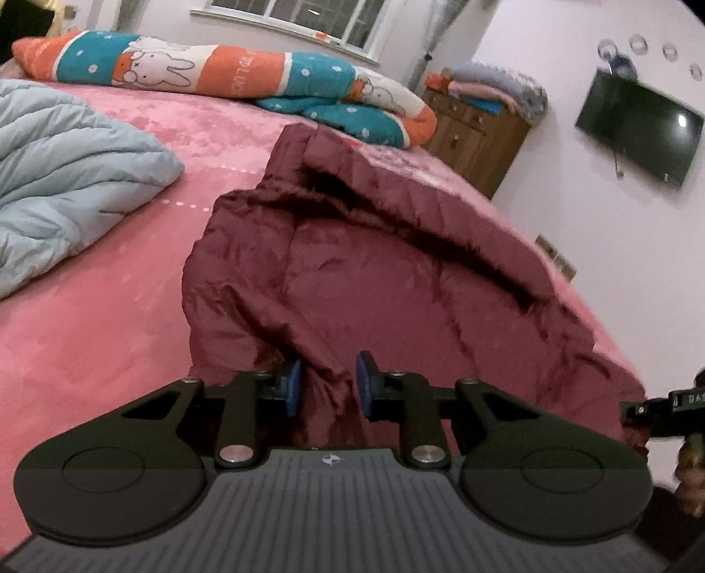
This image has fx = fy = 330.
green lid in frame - 0
nearer item, the bed located at (87, 336) vs the surface at (527, 356) - The bed located at (87, 336)
the surface at (531, 201) compared to the surface at (418, 31), nearer - The surface at (531, 201)
the surface at (305, 33)/the surface at (217, 333) farther from lens - The surface at (305, 33)
